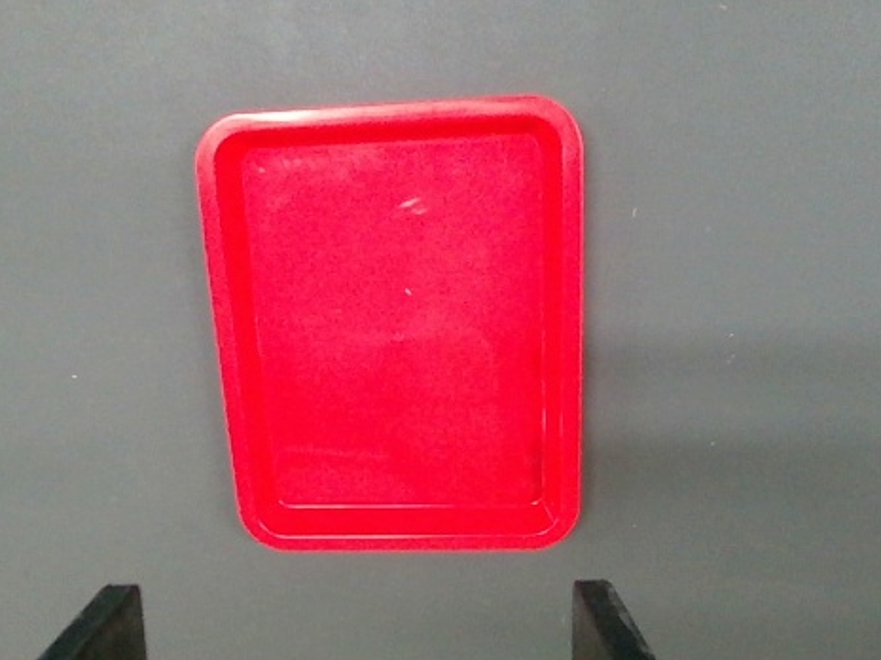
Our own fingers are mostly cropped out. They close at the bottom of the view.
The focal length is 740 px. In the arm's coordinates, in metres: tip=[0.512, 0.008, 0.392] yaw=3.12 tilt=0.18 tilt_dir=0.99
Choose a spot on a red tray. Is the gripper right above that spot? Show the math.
Red tray: at (395, 245)
Spot straight below the gripper: (443, 312)
Gap right in the picture ≈ -0.036 m
Gap up in the picture ≈ 0.049 m
Picture right, in the arm's axes = (cos(yaw), sin(yaw)) = (cos(3.12), sin(3.12)) = (-1.000, 0.022)
Picture up, in the arm's axes = (-sin(yaw), cos(yaw)) = (-0.022, -1.000)
Move = gap right · picture right + gap up · picture up = -0.036 · (-1.000, 0.022) + 0.049 · (-0.022, -1.000) = (0.035, -0.050) m
Goal = tip + move = (0.512, 0.008) + (0.035, -0.050) = (0.547, -0.042) m
Length of the move = √(0.035² + (-0.050)²) = 0.061 m
Lined up (within 0.02 m)? 0.061 ≥ 0.02, so no
